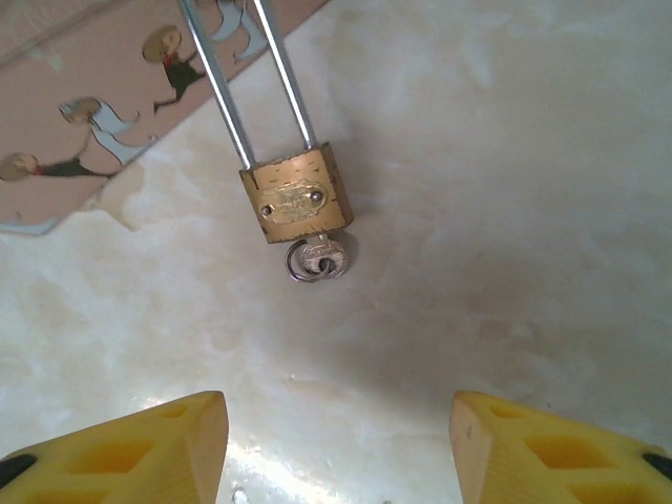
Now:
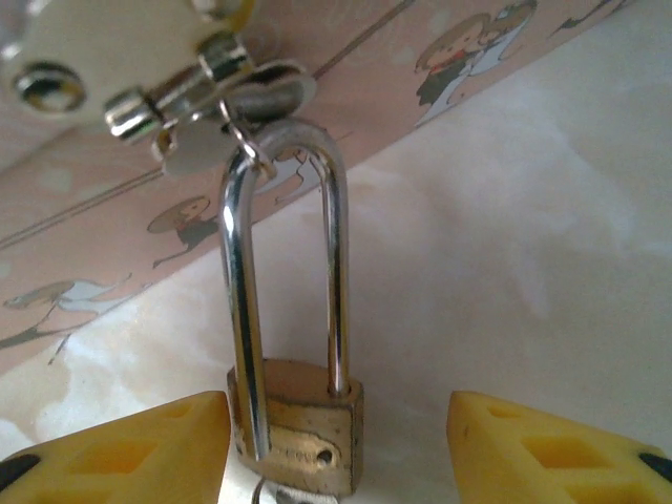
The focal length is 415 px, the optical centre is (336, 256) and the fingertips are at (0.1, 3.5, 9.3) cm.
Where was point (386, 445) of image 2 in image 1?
[372, 192]
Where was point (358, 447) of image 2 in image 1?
[339, 185]
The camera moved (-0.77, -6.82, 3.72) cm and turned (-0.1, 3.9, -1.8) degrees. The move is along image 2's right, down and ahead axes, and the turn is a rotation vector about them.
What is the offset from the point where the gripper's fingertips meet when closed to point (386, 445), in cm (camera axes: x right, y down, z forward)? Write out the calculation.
In image 1: (372, 192)
Lens distortion: small
Corrected for the turn = (372, 192) rotated by (0.1, -3.9, 1.8) degrees = (346, 192)
Disparity in y = 192 - 445 = -253 px
Pixels from centre = 192 - 256 = -64 px
Depth = (focal length · move down - pixels from centre · move ahead) / disparity = (415 · (-6.82) - (-64) · 3.72) / (-253) = (-2830.3 - (-238.08)) / (-253) = -2592.22 / (-253) = 10.2 cm
Right of the camera = (x - centre x) · depth / focal length = (386 - 336) · 10.2 / 415 = 1.2 cm
Down from the camera = (y - centre y) · depth / focal length = (445 - 256) · 10.2 / 415 = 4.6 cm
Offset = (right, down, depth) - fingertips = (1.2, 4.6, 10.2) - (0.1, 3.5, 9.3) = (1.1, 1.1, 0.9) cm
Would closing now pinch that exact spot? maybe
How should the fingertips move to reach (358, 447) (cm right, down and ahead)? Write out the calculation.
In image 1: (339, 185)
Lens distortion: small
Corrected for the turn = (339, 185) rotated by (0.1, -3.9, 1.8) degrees = (313, 184)
Disparity in y = 184 - 447 = -263 px
Pixels from centre = 184 - 256 = -72 px
Depth = (focal length · move down - pixels from centre · move ahead) / disparity = (415 · (-6.82) - (-72) · 3.72) / (-263) = (-2830.3 - (-267.84)) / (-263) = -2562.46 / (-263) = 9.7 cm
Right of the camera = (x - centre x) · depth / focal length = (358 - 336) · 9.7 / 415 = 0.5 cm
Down from the camera = (y - centre y) · depth / focal length = (447 - 256) · 9.7 / 415 = 4.5 cm
Offset = (right, down, depth) - fingertips = (0.5, 4.5, 9.7) - (0.1, 3.5, 9.3) = (0.4, 1.0, 0.4) cm
Would closing now pinch that exact spot? maybe
